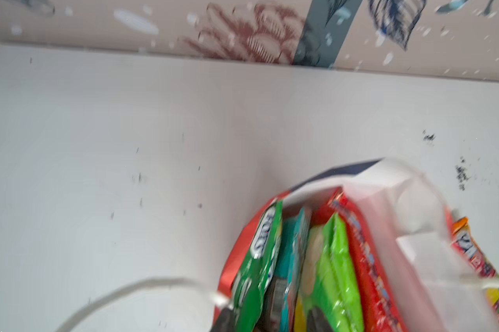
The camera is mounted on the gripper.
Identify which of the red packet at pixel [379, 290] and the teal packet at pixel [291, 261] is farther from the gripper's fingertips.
the teal packet

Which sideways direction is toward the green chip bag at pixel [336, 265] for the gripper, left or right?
right

